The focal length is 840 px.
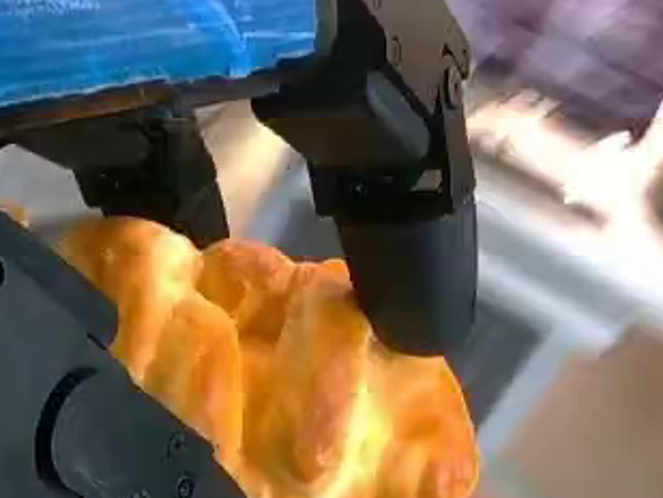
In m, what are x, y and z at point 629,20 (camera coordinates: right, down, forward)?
(0.485, -0.372, 1.348)

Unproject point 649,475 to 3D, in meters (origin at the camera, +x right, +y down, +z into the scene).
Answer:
(0.947, 0.672, 2.558)

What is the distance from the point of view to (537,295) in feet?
4.073

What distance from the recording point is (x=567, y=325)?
1.244 metres

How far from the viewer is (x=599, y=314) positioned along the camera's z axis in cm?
122.5

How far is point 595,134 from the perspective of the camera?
143.2cm

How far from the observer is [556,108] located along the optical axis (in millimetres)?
1415

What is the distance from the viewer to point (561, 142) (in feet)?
4.715

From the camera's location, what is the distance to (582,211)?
1436 mm

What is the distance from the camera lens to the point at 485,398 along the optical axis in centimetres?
141.9

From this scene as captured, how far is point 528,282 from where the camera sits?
123.8 centimetres

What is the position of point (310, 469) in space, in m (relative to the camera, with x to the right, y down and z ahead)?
(-0.004, 0.036, 0.143)
